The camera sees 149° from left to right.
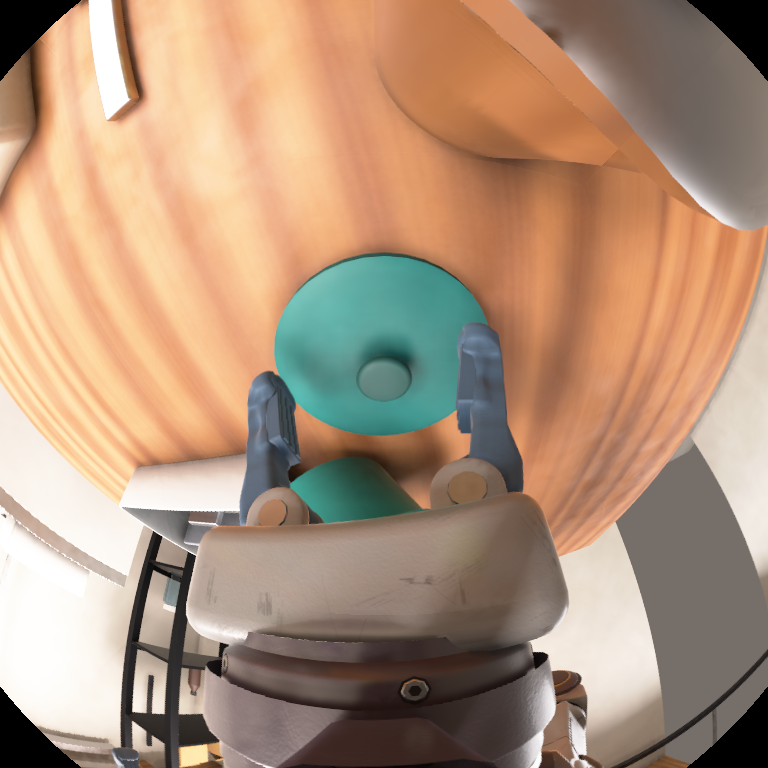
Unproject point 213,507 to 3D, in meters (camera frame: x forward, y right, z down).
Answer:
(0.165, -0.116, 0.084)

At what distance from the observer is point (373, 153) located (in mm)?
88

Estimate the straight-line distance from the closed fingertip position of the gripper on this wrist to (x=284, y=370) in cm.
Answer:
4.9

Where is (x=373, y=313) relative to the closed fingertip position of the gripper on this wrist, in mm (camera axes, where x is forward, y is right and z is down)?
(3, 1, -23)

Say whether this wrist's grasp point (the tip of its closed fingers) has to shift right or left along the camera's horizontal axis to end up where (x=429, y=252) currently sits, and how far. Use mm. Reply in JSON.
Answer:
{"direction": "right", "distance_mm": 25}

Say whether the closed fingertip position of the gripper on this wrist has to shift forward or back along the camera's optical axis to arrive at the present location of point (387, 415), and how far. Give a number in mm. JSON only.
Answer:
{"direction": "forward", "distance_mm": 44}

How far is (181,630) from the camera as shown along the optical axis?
78.2 centimetres

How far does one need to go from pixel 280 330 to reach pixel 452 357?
84mm

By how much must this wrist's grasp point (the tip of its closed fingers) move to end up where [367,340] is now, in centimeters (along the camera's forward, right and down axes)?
(1.2, -0.2, -1.3)

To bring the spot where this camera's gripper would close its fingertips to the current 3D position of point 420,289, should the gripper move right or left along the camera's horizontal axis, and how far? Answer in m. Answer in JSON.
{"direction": "right", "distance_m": 0.021}

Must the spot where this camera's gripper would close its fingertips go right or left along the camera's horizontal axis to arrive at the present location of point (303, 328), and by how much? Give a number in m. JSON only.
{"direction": "left", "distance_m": 0.031}

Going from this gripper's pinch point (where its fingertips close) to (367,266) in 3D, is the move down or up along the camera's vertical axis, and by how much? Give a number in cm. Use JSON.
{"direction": "up", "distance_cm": 4.0}

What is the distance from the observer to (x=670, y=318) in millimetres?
133

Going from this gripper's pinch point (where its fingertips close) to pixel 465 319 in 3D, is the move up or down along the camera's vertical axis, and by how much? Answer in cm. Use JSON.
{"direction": "up", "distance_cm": 2.2}

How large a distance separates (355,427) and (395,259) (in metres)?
0.100

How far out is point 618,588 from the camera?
115.0cm

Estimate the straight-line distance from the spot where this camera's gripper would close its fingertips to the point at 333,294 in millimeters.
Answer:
34

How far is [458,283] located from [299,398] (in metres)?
0.101

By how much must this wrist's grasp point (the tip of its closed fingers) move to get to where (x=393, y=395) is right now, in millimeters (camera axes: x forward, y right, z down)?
(18, 10, 13)

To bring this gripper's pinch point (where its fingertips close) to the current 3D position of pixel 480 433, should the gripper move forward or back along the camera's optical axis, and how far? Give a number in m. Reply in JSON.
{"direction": "back", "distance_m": 0.047}
